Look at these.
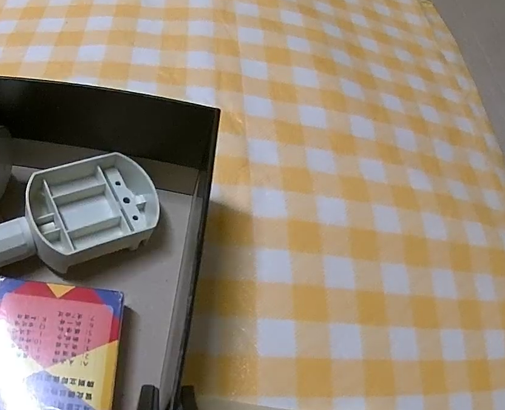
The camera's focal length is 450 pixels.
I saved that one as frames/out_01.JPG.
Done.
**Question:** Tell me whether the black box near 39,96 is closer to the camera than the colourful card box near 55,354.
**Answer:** No.

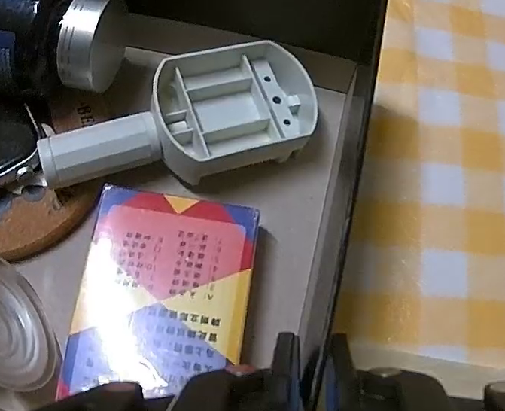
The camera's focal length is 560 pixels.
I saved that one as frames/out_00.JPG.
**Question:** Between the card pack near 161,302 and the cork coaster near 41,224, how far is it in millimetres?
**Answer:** Taking depth into account, the cork coaster near 41,224 and the card pack near 161,302 are 63 millimetres apart.

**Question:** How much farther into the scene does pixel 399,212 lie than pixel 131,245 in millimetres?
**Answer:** Along the optical axis, pixel 399,212 lies beyond pixel 131,245 by 32 millimetres.

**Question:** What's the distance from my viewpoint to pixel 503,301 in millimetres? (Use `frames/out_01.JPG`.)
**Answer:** Pixel 503,301 sits 282 millimetres from the camera.

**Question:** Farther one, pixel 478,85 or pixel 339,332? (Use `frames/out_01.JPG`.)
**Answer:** Between pixel 478,85 and pixel 339,332, the object deeper in the scene is pixel 478,85.

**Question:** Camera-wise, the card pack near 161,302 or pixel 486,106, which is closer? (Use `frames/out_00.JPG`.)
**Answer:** The nearer to the camera, of the card pack near 161,302 and pixel 486,106, is the card pack near 161,302.

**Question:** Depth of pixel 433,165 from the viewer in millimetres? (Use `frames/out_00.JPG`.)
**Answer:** From where the picture was taken, pixel 433,165 is about 239 millimetres away.

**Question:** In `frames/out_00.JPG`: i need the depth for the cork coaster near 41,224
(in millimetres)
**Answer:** The distance from the camera to the cork coaster near 41,224 is 212 millimetres.

